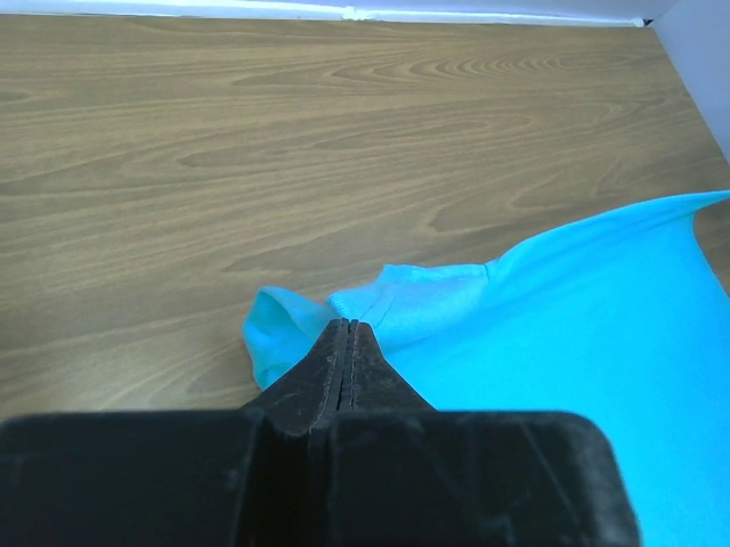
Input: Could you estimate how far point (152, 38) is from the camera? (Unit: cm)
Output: About 36.9 centimetres.
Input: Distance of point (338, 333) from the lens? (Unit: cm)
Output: Close to 12.6 centimetres.
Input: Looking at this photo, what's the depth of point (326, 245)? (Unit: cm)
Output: Somewhere near 36.8 centimetres.
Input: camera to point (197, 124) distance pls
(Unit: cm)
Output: It's about 35.9 centimetres away.
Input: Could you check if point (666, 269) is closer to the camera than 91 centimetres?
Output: yes
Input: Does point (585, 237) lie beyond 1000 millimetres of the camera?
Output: no
